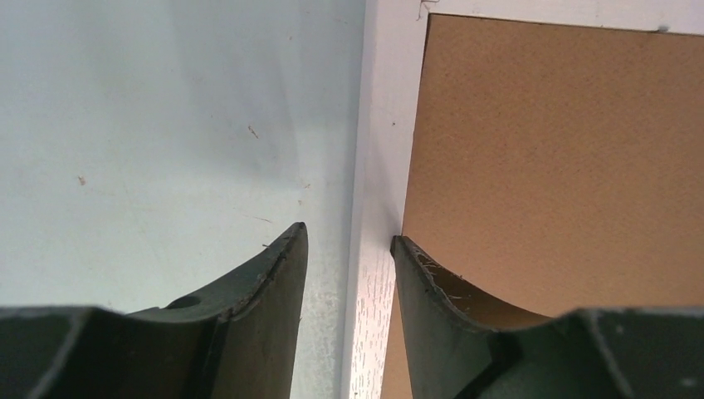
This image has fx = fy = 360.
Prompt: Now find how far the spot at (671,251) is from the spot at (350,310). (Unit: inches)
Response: 6.5 in

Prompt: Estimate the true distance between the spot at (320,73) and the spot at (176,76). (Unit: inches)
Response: 2.2 in

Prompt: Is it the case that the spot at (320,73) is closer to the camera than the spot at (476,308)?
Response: No

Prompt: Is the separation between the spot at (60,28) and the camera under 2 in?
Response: No

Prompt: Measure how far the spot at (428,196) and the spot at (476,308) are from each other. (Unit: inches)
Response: 3.4 in

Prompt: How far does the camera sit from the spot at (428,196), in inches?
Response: 6.1 in

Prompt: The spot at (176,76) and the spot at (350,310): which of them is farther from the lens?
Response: The spot at (350,310)

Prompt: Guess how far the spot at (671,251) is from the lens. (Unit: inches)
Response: 7.1 in

